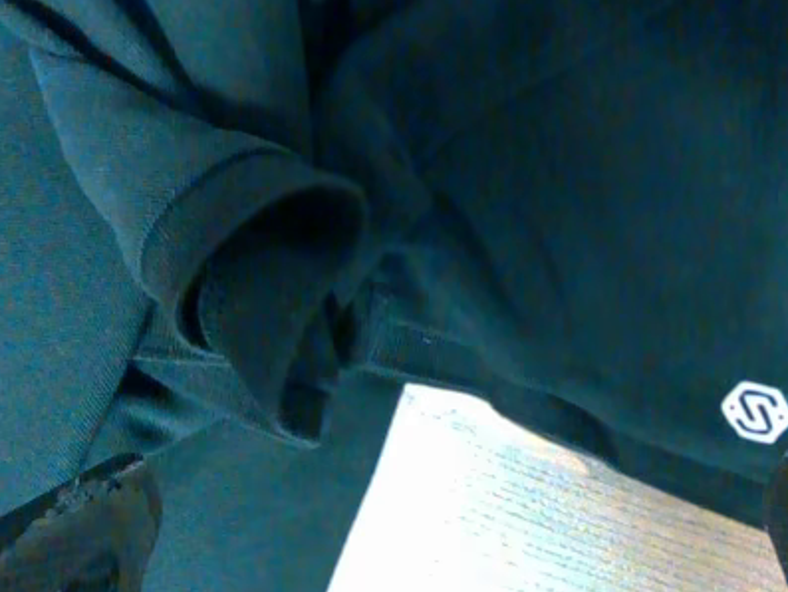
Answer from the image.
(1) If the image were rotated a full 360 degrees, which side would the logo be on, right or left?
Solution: Right.
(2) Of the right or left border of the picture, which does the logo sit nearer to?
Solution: Right.
